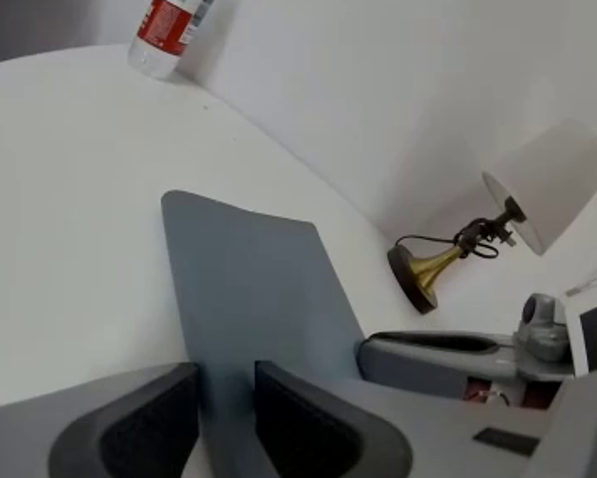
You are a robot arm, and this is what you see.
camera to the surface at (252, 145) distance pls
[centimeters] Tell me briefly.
That's 32.6 centimeters.

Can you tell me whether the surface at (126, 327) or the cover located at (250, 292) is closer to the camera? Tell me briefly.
Pretty sure it's the surface at (126, 327).

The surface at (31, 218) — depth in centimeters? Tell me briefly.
It's 7.4 centimeters away.

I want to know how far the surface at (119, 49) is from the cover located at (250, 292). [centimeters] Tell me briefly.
I'd say 36.9 centimeters.

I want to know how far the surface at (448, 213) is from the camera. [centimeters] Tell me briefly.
It's roughly 50.8 centimeters from the lens.

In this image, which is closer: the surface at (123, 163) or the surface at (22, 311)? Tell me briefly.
The surface at (22, 311) is nearer.

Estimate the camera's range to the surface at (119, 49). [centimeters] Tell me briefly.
23.6 centimeters or so.

